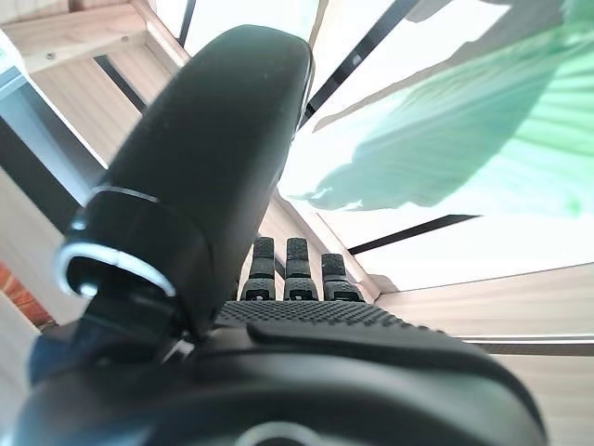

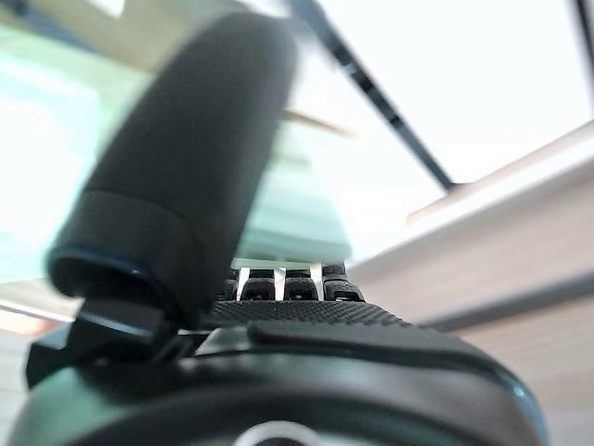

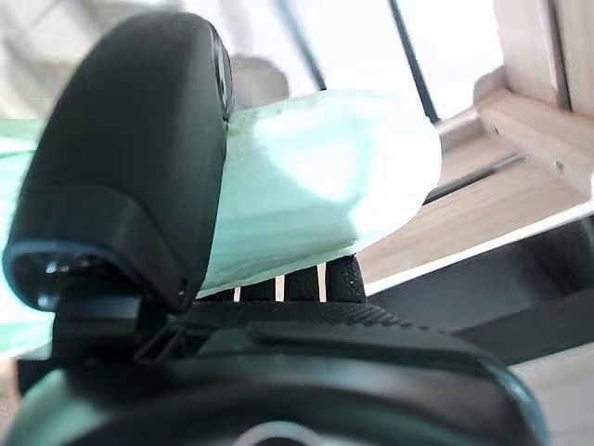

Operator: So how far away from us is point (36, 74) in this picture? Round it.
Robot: 23 cm
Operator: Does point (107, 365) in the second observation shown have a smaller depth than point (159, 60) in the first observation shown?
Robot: yep
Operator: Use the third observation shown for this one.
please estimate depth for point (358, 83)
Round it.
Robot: 22 cm
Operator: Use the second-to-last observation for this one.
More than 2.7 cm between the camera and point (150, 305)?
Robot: yep
